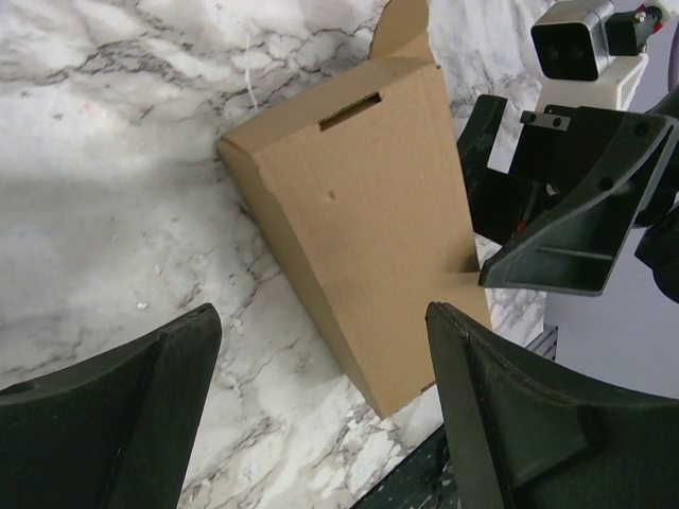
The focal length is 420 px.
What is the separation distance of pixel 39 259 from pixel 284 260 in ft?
0.35

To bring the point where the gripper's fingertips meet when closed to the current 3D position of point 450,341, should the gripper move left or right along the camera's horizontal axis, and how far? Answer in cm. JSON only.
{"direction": "right", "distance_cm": 3.8}

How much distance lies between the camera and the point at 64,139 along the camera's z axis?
0.15 metres

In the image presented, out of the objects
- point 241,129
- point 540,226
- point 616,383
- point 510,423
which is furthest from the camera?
point 616,383

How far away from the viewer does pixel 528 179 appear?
290mm

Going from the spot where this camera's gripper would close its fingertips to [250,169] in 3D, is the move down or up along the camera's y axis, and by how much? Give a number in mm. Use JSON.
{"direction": "up", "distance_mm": 56}

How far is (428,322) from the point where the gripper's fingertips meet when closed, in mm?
39

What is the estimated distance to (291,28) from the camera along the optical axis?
0.22m

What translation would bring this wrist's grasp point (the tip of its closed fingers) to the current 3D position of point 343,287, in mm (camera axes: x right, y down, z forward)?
(7, -5, 54)

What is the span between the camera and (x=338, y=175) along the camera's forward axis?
17.8 centimetres

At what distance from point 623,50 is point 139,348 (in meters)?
0.30

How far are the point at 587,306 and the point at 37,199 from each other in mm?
749

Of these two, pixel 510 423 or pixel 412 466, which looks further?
pixel 412 466

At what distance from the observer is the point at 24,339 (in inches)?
5.97

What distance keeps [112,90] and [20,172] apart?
4.6cm

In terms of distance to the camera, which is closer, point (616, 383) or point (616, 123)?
point (616, 123)

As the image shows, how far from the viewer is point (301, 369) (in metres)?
0.27

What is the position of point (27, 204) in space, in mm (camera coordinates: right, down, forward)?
(-113, -20, 146)

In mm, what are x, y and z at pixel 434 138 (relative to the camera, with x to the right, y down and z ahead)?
(42, -56, 192)

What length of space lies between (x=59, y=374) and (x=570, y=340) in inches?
30.86

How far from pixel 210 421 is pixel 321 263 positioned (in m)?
0.11

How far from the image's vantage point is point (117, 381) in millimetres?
81

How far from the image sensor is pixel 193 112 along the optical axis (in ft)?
0.62

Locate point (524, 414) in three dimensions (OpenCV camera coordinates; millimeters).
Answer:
(32, 27, 73)

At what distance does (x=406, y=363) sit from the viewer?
0.24m

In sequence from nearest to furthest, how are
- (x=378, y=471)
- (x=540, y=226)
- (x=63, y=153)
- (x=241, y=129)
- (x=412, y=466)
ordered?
(x=63, y=153), (x=241, y=129), (x=540, y=226), (x=378, y=471), (x=412, y=466)
